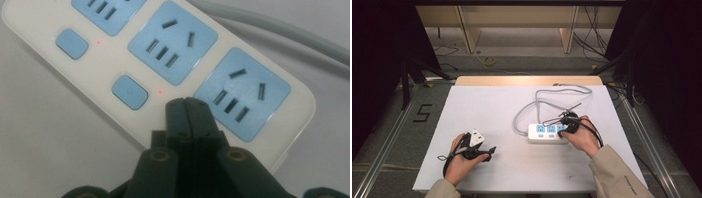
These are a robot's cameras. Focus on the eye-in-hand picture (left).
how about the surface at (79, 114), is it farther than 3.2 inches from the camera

yes

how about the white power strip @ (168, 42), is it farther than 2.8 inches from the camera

yes

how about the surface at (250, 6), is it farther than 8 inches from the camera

no

